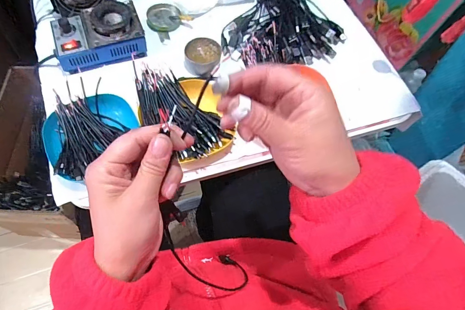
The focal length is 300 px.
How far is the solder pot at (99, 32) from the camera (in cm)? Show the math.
Endpoints: (54, 49), (142, 27)
Actual size ≈ 15.8 cm
Size in pixels = sqrt((142 - 54)^2 + (49 - 27)^2) = 91 px
Distance from the camera = focal length * actual size / size in pixels = 300 * 15.8 / 91 = 52.1 cm
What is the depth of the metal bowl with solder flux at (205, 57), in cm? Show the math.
Endpoints: (202, 37), (203, 77)
Actual size ≈ 7.0 cm
Size in pixels = sqrt((203 - 202)^2 + (77 - 37)^2) = 40 px
Distance from the camera = focal length * actual size / size in pixels = 300 * 7.0 / 40 = 52.5 cm
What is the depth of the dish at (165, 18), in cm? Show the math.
Endpoints: (146, 14), (181, 14)
Actual size ≈ 6.8 cm
Size in pixels = 181 - 146 = 35 px
Distance from the camera = focal length * actual size / size in pixels = 300 * 6.8 / 35 = 58.3 cm
